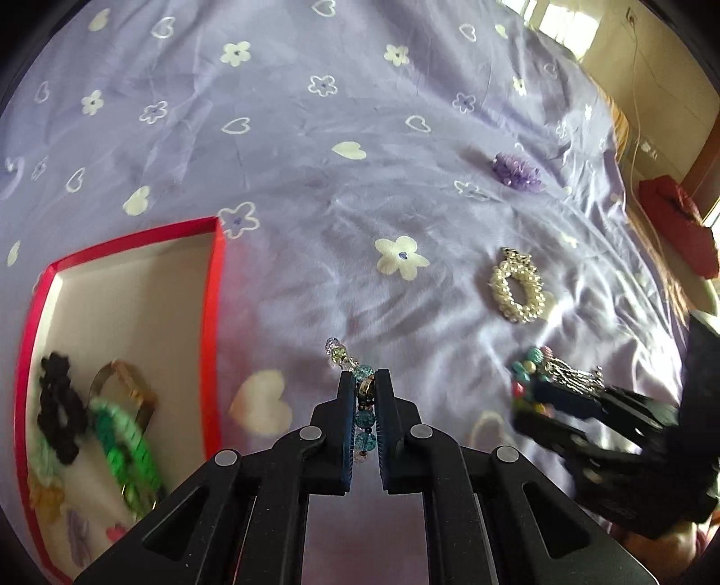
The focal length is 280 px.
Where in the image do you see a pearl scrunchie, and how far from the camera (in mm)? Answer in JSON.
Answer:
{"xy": [518, 286], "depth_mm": 224}

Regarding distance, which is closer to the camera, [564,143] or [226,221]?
[226,221]

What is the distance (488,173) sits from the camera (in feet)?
1.06

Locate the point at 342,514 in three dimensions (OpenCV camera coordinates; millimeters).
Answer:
(-11, 107, 116)

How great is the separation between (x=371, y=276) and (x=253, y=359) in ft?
0.33

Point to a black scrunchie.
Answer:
(61,405)

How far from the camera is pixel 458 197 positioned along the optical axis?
26.5cm

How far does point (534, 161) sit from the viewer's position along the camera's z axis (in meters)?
0.42

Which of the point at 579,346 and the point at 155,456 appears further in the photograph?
the point at 579,346

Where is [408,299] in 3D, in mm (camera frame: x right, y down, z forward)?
(31, -6, 195)

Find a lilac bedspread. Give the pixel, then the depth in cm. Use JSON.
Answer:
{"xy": [315, 180], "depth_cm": 24.0}

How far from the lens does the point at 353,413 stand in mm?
93

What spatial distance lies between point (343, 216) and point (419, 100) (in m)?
0.30

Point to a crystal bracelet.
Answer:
(362, 396)

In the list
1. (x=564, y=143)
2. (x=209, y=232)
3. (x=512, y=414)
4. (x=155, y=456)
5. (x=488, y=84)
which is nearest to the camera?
(x=155, y=456)

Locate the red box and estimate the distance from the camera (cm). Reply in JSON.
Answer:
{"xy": [212, 315], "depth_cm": 15.2}

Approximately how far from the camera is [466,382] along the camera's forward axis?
0.555 ft

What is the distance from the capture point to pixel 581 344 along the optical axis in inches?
7.96

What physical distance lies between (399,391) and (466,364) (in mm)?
52

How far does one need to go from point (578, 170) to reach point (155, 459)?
804mm

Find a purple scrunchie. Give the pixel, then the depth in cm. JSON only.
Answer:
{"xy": [515, 173], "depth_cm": 30.7}

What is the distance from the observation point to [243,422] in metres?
0.14

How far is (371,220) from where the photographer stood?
0.23 m
